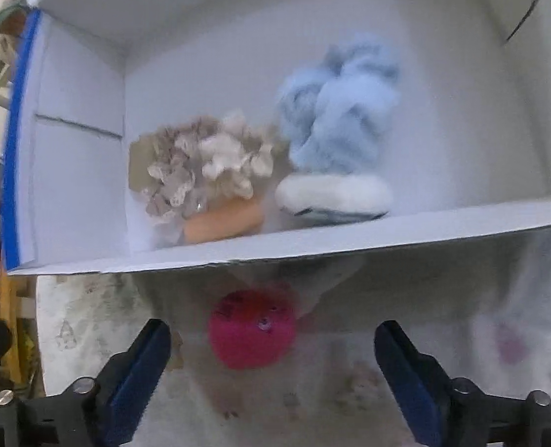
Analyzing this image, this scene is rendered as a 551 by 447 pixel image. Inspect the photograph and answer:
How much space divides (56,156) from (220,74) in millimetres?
140

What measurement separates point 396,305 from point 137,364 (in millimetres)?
131

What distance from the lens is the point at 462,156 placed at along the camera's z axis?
0.153m

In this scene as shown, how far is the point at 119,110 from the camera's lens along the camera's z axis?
247mm

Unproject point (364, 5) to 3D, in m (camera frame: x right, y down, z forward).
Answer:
(0.064, -0.160, 0.172)

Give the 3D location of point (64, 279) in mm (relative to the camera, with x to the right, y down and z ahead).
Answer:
(-222, 55, 260)

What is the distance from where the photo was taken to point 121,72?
25.1cm

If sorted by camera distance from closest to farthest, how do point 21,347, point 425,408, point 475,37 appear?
1. point 425,408
2. point 475,37
3. point 21,347

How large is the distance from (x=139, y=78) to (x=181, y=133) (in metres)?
0.111

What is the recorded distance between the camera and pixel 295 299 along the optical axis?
147 mm

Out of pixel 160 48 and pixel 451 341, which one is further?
pixel 160 48

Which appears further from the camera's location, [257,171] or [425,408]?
[257,171]

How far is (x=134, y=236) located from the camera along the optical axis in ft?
0.781

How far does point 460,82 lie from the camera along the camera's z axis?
0.152 m

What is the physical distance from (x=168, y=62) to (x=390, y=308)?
0.260m

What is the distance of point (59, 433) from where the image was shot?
0.046 m

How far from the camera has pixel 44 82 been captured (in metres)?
0.165

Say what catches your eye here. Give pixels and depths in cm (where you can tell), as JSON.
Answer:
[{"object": "scrunchies", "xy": [206, 163], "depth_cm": 17.3}, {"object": "pink soft toy", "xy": [251, 329], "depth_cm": 13.9}, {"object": "bed", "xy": [324, 443], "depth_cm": 14.0}, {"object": "blue-edged box", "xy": [324, 242]}]
